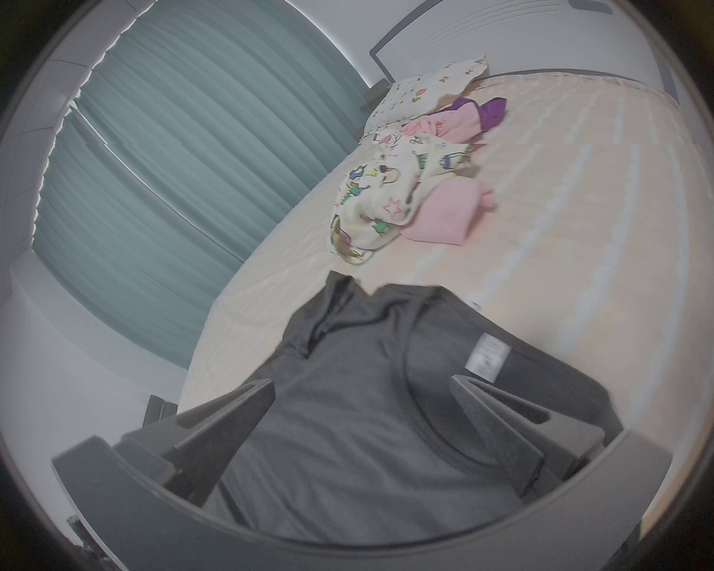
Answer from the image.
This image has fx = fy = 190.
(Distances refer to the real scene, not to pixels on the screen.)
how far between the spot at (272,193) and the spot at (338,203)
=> Roughly 125.1 cm.
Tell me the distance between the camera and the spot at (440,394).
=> Roughly 13.0 cm.
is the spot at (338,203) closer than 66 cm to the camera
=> Yes.
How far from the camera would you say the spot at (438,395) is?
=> Roughly 13.1 cm.
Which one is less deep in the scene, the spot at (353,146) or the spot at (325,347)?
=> The spot at (325,347).
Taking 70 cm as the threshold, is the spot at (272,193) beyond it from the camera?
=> Yes.
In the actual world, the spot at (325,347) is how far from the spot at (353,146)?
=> Roughly 161.8 cm.
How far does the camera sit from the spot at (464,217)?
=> Roughly 18.6 cm.
